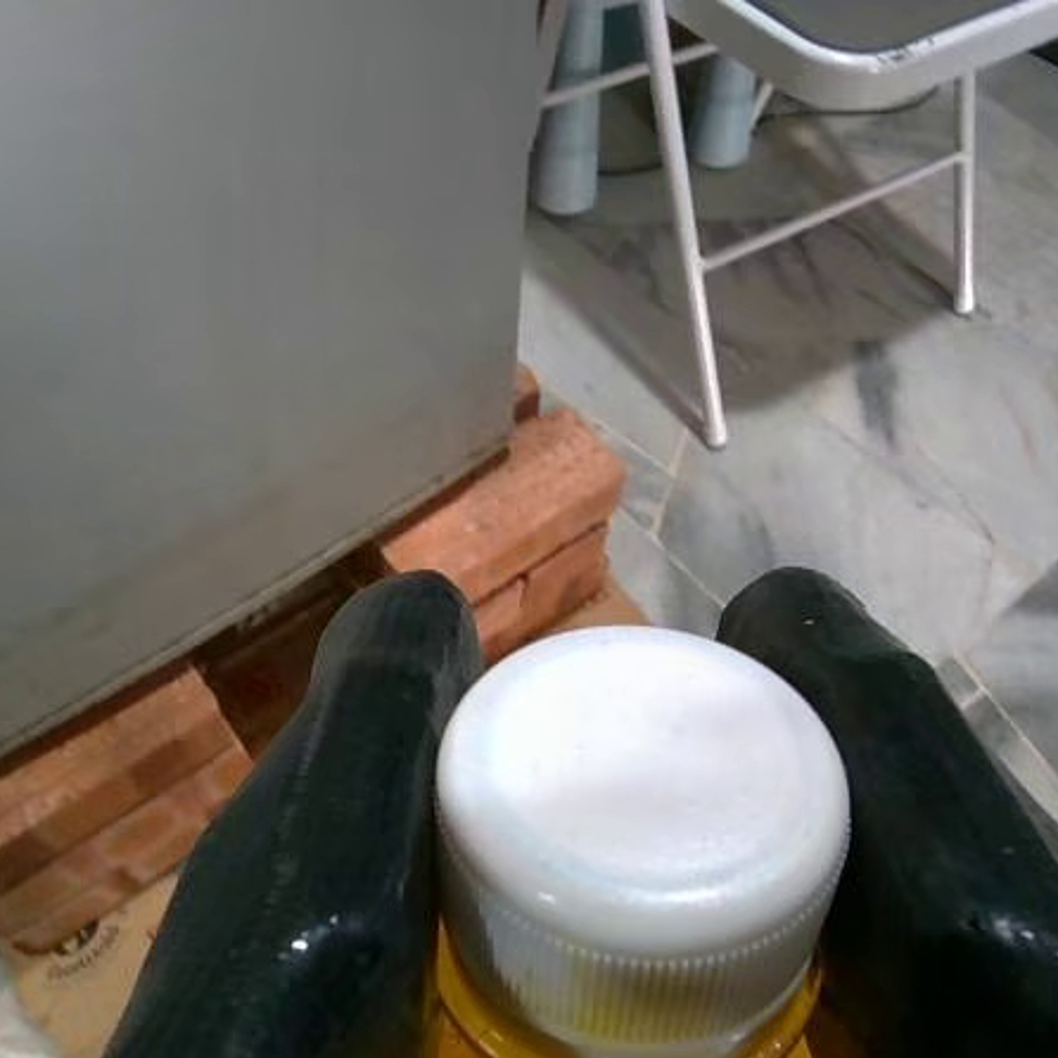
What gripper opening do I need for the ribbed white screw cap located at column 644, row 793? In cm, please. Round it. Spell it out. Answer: three centimetres
